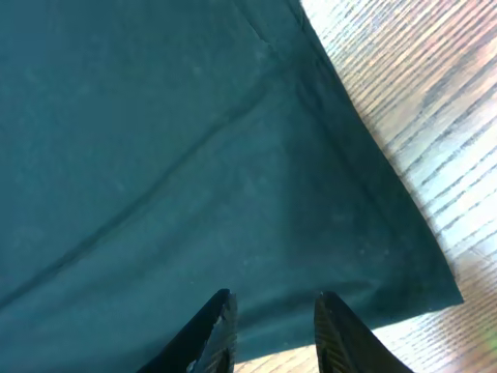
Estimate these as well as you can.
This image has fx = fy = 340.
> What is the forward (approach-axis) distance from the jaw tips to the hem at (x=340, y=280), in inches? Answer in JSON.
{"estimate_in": 3.7}
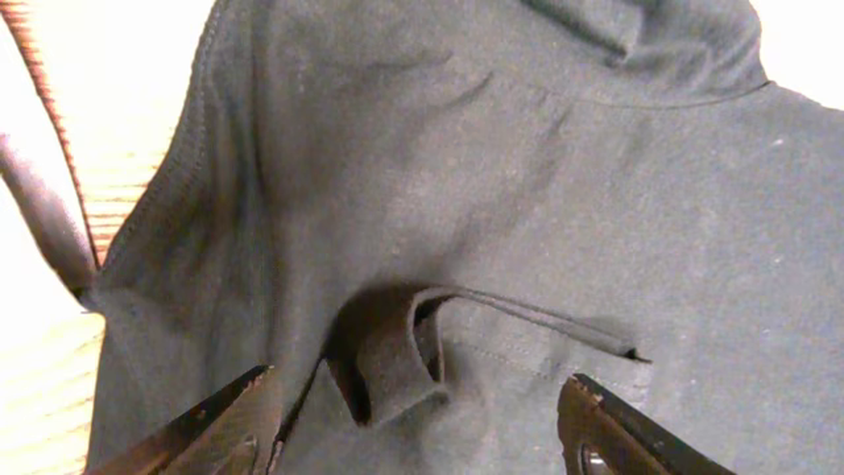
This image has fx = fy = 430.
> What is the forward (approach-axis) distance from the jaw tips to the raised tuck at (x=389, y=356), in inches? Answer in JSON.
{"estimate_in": 1.9}
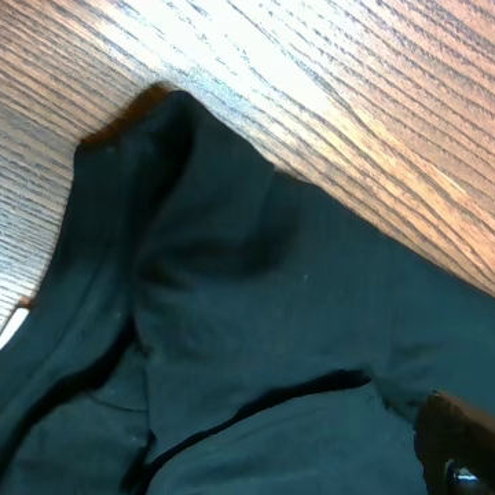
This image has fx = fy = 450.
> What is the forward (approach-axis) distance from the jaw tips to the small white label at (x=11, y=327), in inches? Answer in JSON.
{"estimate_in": 3.6}
